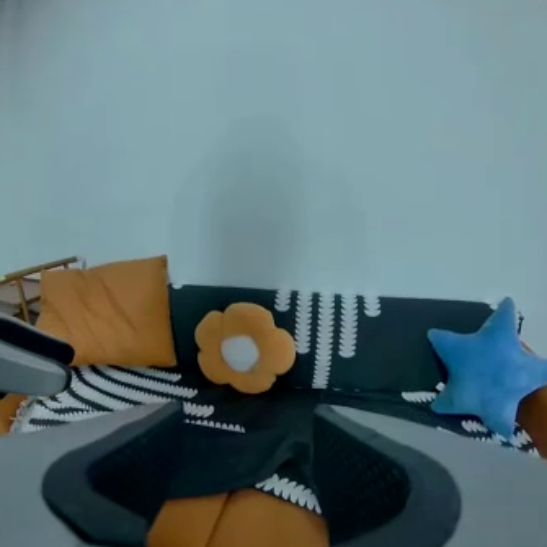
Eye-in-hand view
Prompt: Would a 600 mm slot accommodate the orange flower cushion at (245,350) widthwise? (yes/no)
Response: Yes.

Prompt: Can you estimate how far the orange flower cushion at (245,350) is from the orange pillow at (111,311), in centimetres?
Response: 47.5 cm.

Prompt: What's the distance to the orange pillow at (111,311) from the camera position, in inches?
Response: 30.3 in.

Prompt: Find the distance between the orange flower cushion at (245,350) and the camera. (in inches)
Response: 28.3 in.

